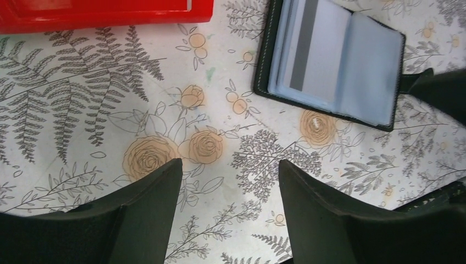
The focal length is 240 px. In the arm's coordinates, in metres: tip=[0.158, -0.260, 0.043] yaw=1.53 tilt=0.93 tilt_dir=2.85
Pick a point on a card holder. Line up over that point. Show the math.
Card holder: pixel (261, 85)
Going straight down, the gripper lands at: (215, 158)
Offset right in the picture: about 0.037 m
Offset up in the picture: about 0.060 m
Picture right, in the arm's axes = (cos(yaw), sin(yaw)) = (cos(1.53), sin(1.53)) = (0.041, 0.999)
Picture up, in the arm's axes = (-sin(yaw), cos(yaw)) = (-0.999, 0.041)
Move = offset right * picture right + offset up * picture up = 0.037 * (0.041, 0.999) + 0.060 * (-0.999, 0.041) = (-0.058, 0.039) m
Target = tip + move = (0.158, -0.260) + (-0.058, 0.039) = (0.100, -0.221) m
Distance to move = sqrt((-0.058)^2 + 0.039^2) = 0.070 m
Lined up before the move (within 0.02 m)? 0.070 >= 0.02, so no
